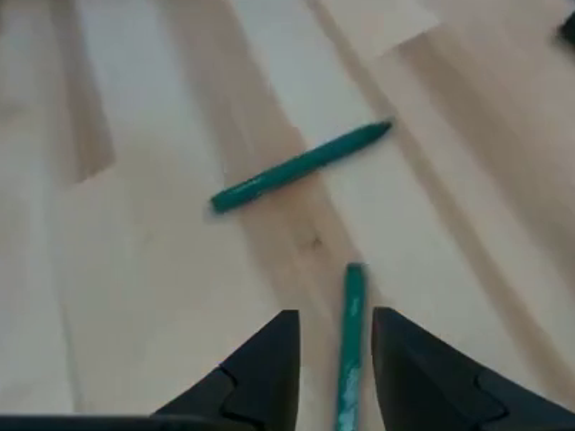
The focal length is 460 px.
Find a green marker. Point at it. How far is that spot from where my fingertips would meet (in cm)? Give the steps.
Where the fingertips would meet: pixel (338, 332), depth ≈ 11.0 cm
Green marker: pixel (290, 170), depth ≈ 20.7 cm
Ahead = object depth - fingertip depth = 20.7 - 11.0 = 9.7 cm
Right of the fingertips ≈ -1.2 cm
Down from the fingertips ≈ -5.5 cm
Straight-line distance = √(ahead² + right² + down²) = √(9.7² + (-1.2)² + (-5.5)²) = 11.2 cm
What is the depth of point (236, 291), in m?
0.195
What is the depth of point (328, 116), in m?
0.216
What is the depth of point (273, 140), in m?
0.218
